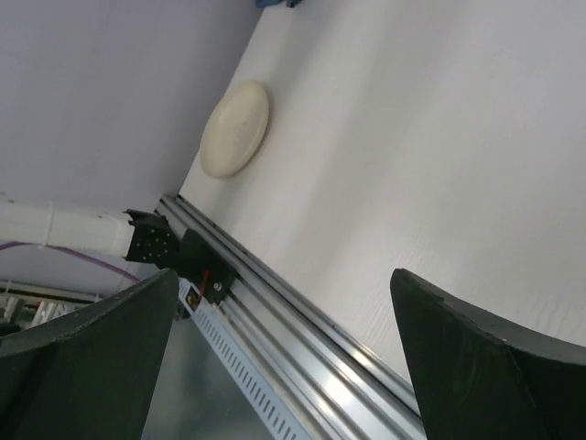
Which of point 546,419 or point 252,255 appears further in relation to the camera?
point 252,255

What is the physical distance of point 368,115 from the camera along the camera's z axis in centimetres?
46.0

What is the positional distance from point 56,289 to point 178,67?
0.567m

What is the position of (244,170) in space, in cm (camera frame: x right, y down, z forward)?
(-8.7, -9.2, 63.7)

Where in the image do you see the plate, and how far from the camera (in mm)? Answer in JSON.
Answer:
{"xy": [235, 128], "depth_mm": 699}

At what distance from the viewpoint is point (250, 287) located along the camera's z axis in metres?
0.532

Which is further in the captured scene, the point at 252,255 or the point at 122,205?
the point at 122,205

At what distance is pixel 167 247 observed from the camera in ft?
1.812

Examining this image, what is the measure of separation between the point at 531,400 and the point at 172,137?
86.9 cm

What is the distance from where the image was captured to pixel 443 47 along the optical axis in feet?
1.331

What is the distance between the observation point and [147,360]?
0.377 feet

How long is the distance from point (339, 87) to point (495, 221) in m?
0.301

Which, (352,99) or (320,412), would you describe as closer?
(320,412)

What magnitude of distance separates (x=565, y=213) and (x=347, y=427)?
0.278 meters

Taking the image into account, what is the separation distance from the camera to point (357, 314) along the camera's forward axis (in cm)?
39.1

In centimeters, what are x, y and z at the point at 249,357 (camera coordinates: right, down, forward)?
(-5.9, 18.1, 48.6)

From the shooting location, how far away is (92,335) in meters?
0.083

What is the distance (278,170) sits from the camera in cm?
56.4
